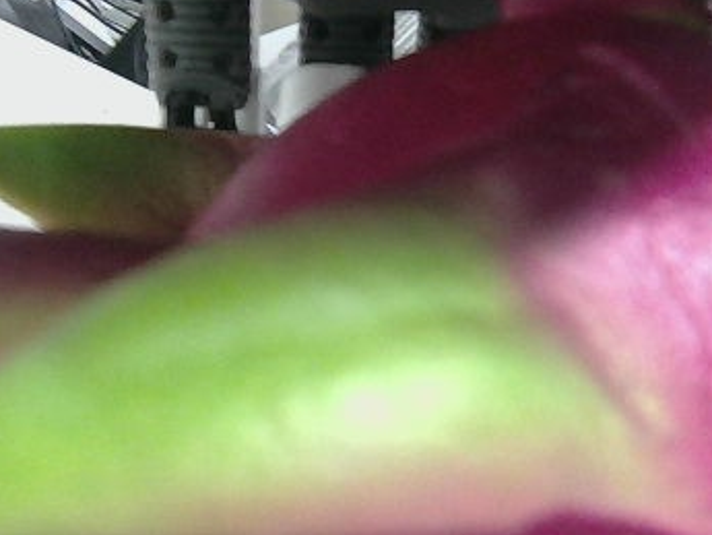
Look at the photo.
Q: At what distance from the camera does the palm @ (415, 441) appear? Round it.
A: Not in the image
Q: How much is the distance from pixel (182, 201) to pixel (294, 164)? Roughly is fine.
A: 36 millimeters
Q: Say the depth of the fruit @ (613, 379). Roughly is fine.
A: 78 millimeters
